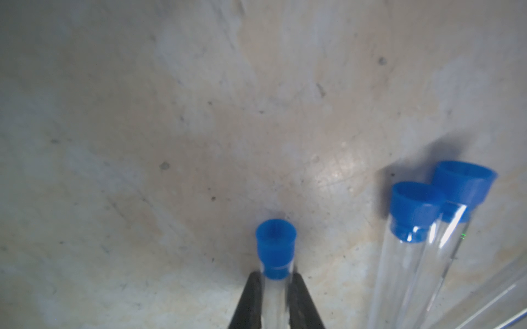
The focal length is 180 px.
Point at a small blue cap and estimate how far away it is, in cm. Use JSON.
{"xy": [418, 200], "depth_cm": 6.4}
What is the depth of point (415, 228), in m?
0.07
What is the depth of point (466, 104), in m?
0.06
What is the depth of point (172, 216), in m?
0.07
